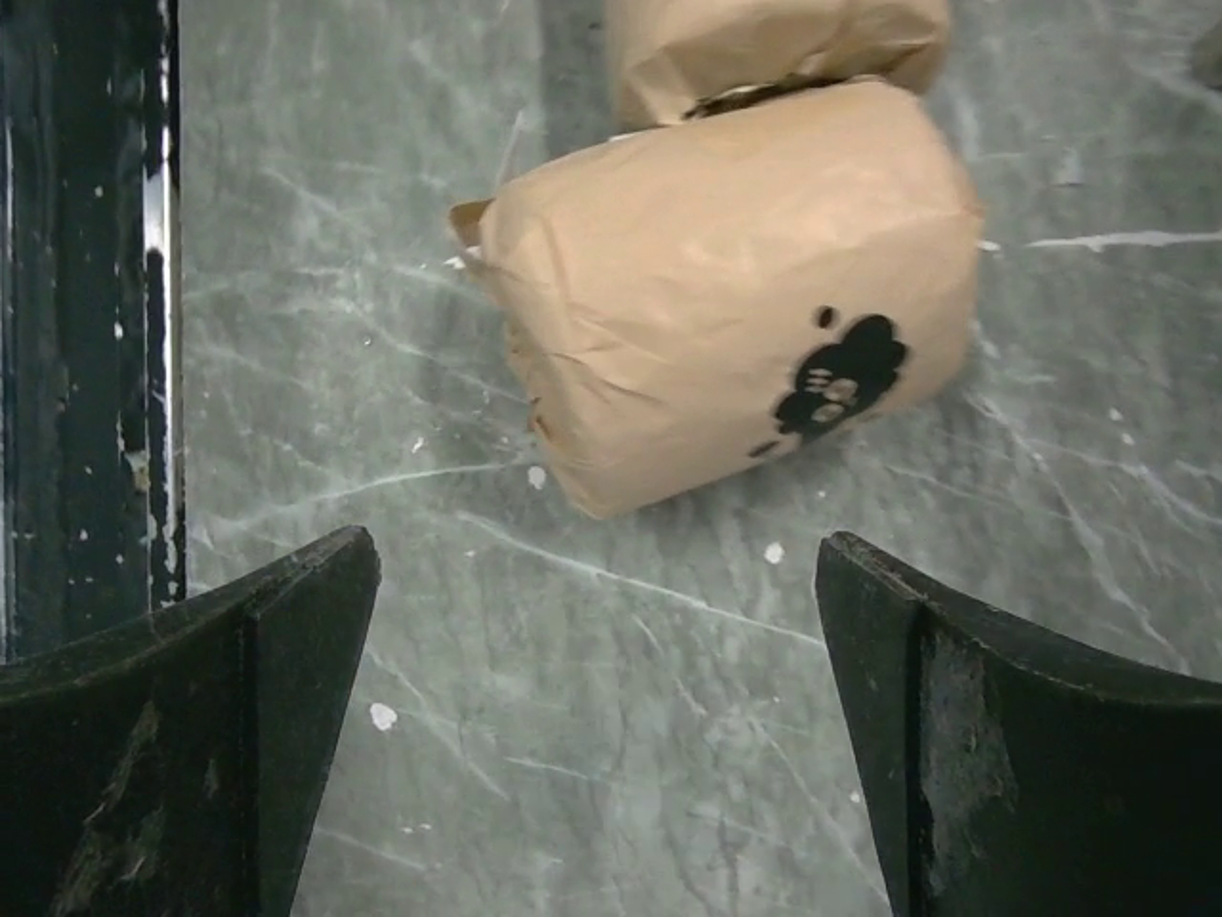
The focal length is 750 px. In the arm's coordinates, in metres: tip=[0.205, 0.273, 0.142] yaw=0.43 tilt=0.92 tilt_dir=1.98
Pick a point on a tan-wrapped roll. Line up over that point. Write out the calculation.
Tan-wrapped roll: at (722, 287)
Spot straight below the gripper: (608, 520)
Error right in the image ≈ 0.026 m
Error up in the image ≈ 0.057 m
Image right, in the arm's axes = (cos(yaw), sin(yaw)) = (cos(0.43), sin(0.43)) = (0.909, 0.417)
Image up, in the arm's axes = (-sin(yaw), cos(yaw)) = (-0.417, 0.909)
Move = error right × image right + error up × image up = 0.026 × (0.909, 0.417) + 0.057 × (-0.417, 0.909) = (0.000, 0.063) m
Goal = tip + move = (0.205, 0.273) + (0.000, 0.063) = (0.205, 0.336) m
Distance to move = √(0.000² + 0.063²) = 0.063 m
Already lined up (within 0.02 m)? 0.063 ≥ 0.02, so no
